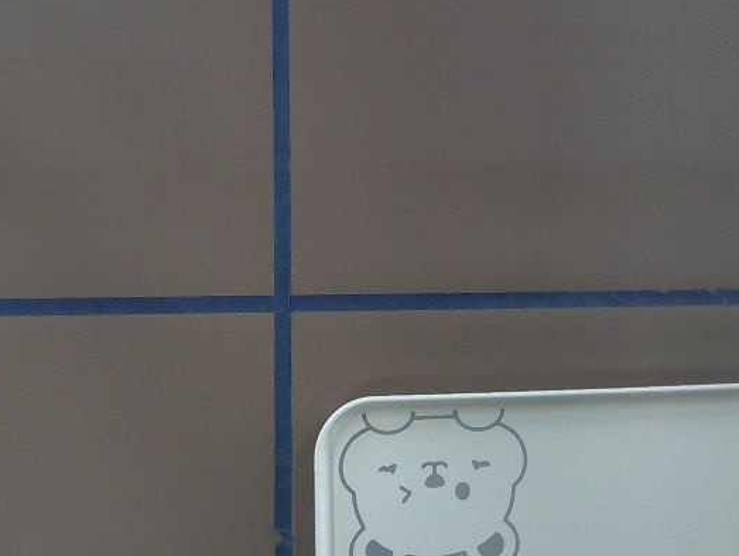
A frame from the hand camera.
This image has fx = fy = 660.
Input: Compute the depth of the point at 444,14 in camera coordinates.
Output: About 39.9cm.
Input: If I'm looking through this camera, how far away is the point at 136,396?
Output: 37.4cm, roughly.
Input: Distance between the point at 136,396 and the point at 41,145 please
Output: I get 15.4cm.
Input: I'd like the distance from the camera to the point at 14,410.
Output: It's 36.6cm away.
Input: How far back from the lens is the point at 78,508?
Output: Its depth is about 37.0cm.
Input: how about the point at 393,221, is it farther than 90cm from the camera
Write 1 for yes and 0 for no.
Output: 0
